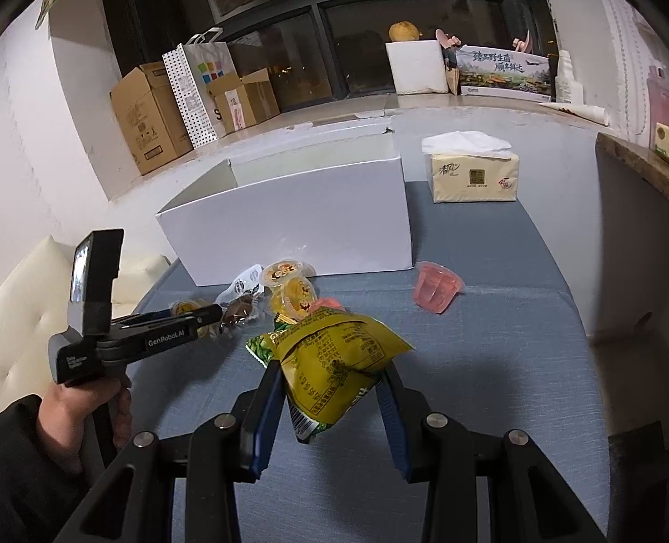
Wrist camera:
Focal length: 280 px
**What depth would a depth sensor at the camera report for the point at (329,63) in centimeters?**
81.1

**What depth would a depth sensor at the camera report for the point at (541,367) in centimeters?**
16.4

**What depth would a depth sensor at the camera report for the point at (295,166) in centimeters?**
43.1

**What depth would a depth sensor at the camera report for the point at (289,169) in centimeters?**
43.6

